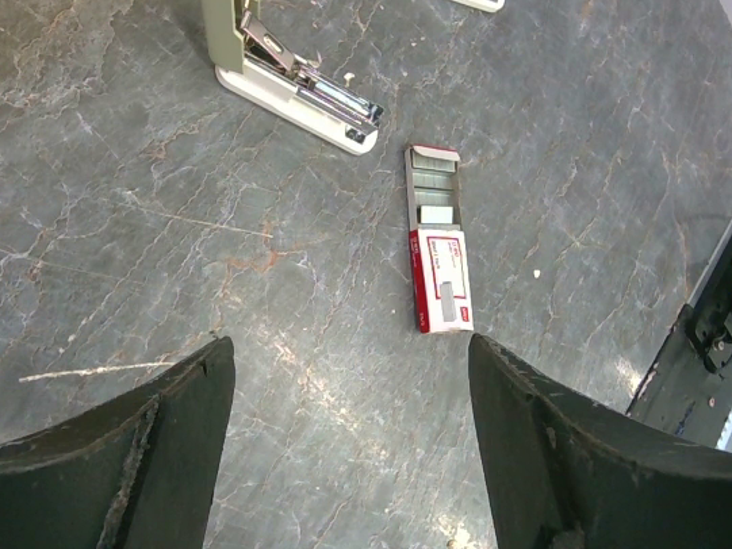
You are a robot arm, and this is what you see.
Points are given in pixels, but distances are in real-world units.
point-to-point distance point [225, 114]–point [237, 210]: 0.056 metres
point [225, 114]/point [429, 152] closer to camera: point [225, 114]
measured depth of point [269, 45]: 0.277 metres
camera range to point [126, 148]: 0.275 metres
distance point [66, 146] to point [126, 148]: 0.028 metres
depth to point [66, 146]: 0.261 metres
